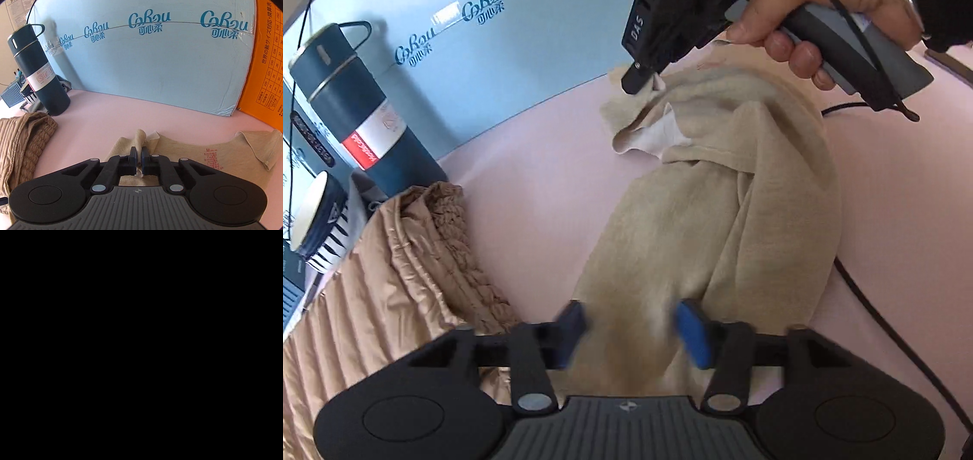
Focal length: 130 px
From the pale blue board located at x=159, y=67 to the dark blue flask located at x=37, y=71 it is nine inches.
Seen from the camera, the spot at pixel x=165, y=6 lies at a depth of four inches.
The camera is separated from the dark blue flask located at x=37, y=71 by eight inches.
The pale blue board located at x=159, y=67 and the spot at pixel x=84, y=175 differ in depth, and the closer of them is the spot at pixel x=84, y=175.
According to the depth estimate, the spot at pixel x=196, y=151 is six inches from the camera.
